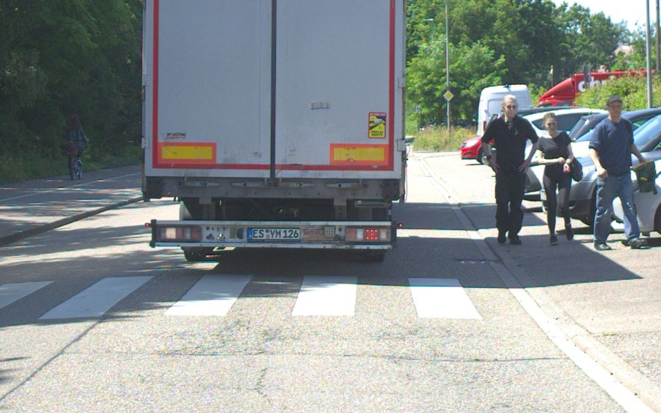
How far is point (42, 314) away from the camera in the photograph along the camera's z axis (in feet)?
50.2

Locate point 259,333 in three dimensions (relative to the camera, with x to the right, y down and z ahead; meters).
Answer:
(-0.51, 0.91, 13.55)

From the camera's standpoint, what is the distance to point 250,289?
1710 cm

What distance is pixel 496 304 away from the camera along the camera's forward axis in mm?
16125

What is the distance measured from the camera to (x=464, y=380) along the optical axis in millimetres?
11321

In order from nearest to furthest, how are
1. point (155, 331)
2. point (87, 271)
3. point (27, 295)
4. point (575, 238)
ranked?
point (155, 331)
point (27, 295)
point (87, 271)
point (575, 238)

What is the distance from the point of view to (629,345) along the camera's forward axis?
12923 mm

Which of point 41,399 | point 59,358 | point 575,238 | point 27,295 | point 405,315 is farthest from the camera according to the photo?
point 575,238

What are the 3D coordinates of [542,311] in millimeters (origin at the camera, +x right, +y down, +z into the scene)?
(1734, 855, 15400)

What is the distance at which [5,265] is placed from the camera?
21.7 m

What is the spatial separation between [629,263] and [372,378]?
8.57 metres

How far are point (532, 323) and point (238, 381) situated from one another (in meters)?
4.02

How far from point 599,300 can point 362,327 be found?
299 cm

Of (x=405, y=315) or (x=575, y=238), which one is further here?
(x=575, y=238)

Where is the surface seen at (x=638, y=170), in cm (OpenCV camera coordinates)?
(354, -41, 2153)

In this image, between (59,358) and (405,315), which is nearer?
(59,358)

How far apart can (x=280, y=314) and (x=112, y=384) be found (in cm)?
409

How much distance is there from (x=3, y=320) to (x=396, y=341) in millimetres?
3517

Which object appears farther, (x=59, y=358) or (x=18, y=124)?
(x=18, y=124)

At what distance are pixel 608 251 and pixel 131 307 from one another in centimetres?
744

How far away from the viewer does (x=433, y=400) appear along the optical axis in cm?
1033

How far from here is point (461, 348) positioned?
42.3 feet

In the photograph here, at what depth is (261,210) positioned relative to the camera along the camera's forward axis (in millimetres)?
21020
